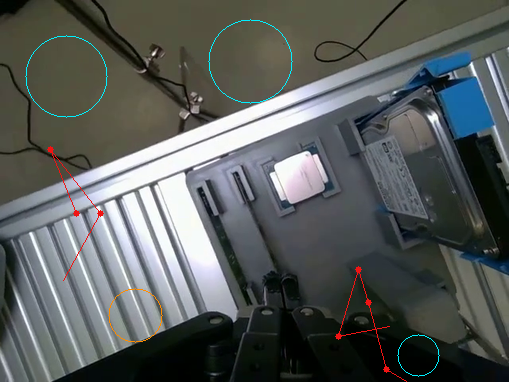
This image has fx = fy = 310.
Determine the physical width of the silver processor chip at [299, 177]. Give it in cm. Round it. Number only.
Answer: 5
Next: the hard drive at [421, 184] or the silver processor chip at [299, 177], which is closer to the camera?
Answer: hard drive
